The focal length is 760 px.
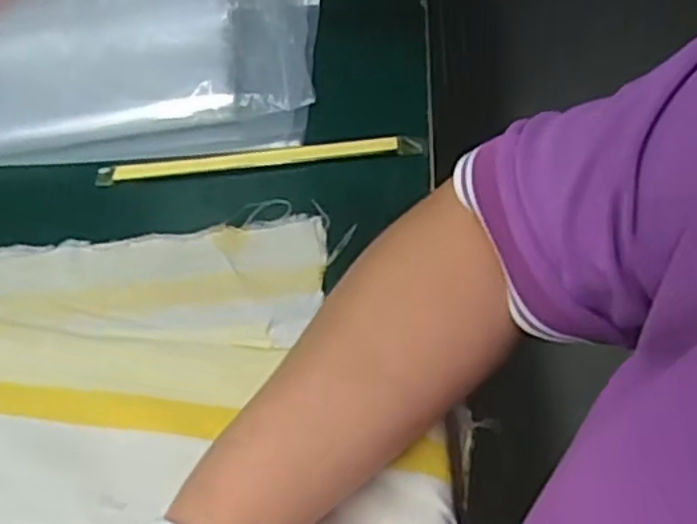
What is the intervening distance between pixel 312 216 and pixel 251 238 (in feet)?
0.12

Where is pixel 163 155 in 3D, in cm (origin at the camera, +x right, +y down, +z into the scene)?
(-11.8, -6.9, 47.6)

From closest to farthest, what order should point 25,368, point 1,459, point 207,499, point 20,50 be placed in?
point 207,499, point 1,459, point 25,368, point 20,50

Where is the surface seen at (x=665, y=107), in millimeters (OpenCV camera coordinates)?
(112, -55, 268)

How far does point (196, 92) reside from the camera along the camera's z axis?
0.48 m

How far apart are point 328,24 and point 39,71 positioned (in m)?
0.20

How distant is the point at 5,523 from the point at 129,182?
20.3cm

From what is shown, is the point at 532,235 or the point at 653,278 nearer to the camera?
the point at 653,278

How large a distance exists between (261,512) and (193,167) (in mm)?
238

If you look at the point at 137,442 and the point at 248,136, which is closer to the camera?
the point at 137,442

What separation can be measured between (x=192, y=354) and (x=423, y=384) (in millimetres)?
131

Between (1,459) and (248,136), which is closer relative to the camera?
(1,459)

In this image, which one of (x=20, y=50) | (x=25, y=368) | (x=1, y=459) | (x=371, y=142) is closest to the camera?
(x=1, y=459)

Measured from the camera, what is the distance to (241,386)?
0.38 m

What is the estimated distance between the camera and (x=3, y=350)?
408 millimetres

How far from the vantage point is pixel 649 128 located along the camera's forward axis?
0.27 metres

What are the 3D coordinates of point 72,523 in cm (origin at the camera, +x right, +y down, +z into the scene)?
(-11.9, 11.1, 34.0)

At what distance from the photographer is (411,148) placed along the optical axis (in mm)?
457

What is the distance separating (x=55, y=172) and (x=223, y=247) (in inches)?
5.45

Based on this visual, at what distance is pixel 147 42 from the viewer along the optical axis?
1.653 ft

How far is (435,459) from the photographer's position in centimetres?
35.7

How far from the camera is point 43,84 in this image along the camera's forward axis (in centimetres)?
48.8

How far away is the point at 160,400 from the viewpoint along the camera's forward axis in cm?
38.2
